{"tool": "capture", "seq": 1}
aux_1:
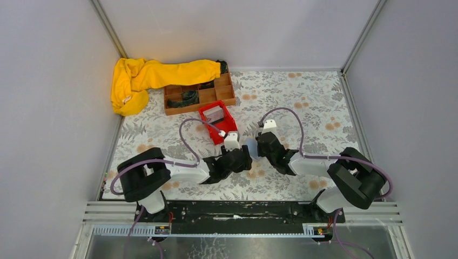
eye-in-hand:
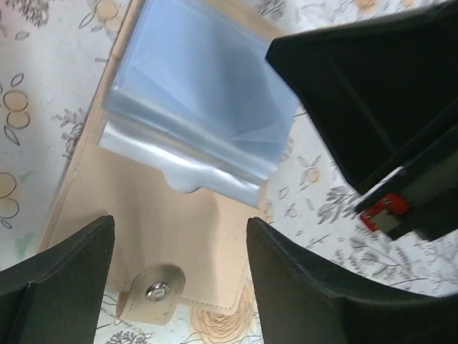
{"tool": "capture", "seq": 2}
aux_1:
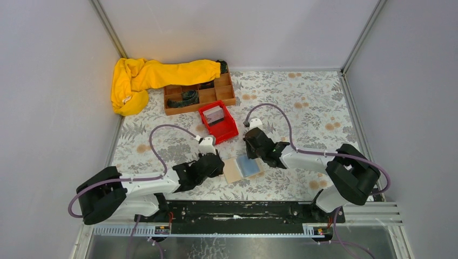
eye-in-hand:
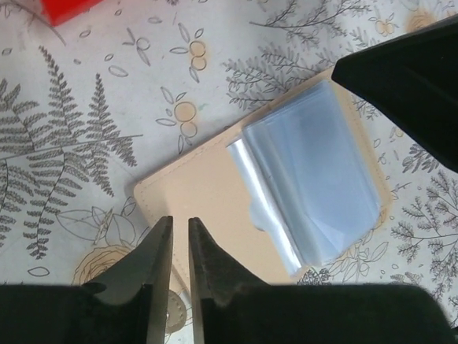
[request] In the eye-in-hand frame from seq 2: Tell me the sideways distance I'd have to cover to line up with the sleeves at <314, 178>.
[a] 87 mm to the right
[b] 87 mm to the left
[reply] a
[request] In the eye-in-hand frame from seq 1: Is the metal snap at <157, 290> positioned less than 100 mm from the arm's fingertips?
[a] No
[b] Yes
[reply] b
